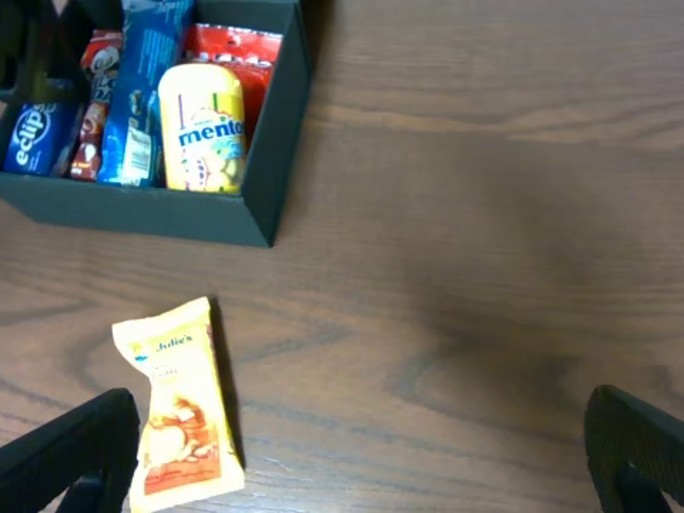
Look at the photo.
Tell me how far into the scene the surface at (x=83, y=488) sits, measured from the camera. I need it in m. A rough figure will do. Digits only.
0.09
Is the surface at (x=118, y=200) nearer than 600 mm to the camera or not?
Yes.
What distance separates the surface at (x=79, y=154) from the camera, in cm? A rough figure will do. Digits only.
35
